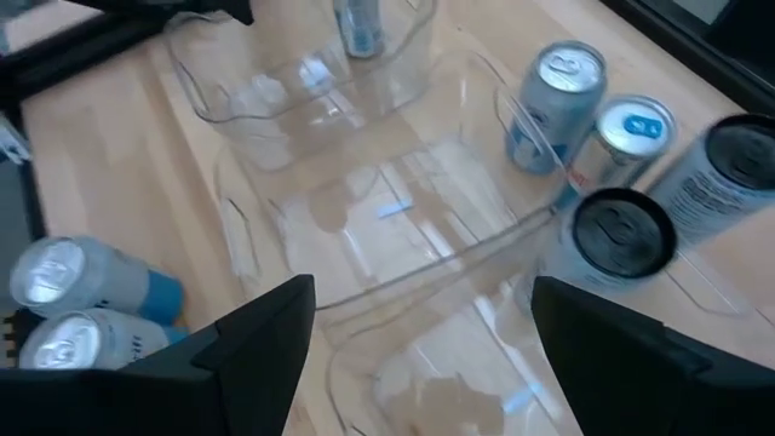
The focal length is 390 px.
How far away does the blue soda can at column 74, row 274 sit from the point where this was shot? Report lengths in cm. 28.2 centimeters
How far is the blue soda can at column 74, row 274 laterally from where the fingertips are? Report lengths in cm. 23.9 centimeters left
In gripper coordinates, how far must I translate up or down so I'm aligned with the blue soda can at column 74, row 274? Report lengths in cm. 8.0 centimeters down
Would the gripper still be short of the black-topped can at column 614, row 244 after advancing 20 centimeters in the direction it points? No
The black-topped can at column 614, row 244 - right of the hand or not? Yes
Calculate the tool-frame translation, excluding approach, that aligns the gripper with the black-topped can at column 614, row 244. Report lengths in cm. 11.4 centimeters right; 3.2 centimeters down
